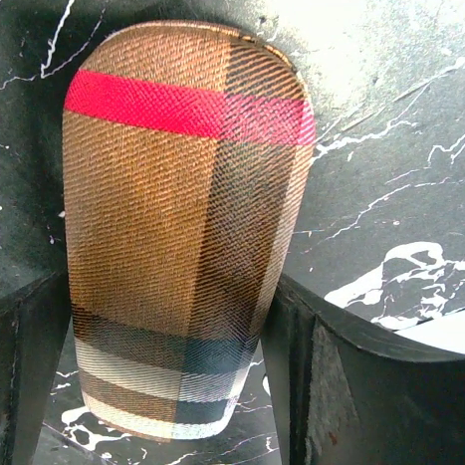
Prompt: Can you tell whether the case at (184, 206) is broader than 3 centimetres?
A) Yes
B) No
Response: A) Yes

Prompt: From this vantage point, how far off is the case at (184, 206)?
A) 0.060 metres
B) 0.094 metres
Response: B) 0.094 metres

